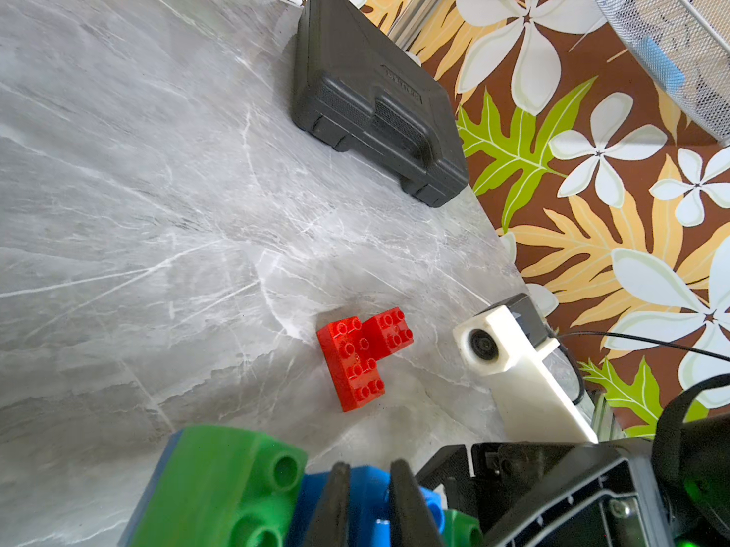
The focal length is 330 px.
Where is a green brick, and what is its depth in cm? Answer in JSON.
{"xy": [209, 524], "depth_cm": 8.4}
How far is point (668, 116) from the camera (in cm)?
45.5
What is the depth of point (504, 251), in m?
0.578
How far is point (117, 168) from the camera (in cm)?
22.1
